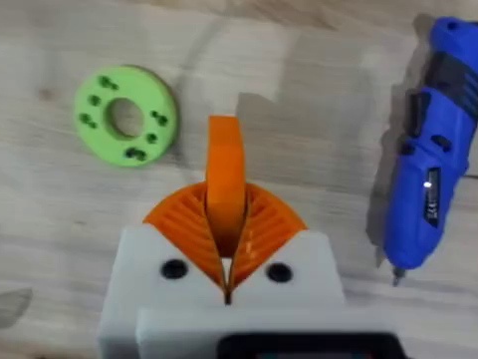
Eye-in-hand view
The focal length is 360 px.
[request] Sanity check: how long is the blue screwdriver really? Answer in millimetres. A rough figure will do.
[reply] 199
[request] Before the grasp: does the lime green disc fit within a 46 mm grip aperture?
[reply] no
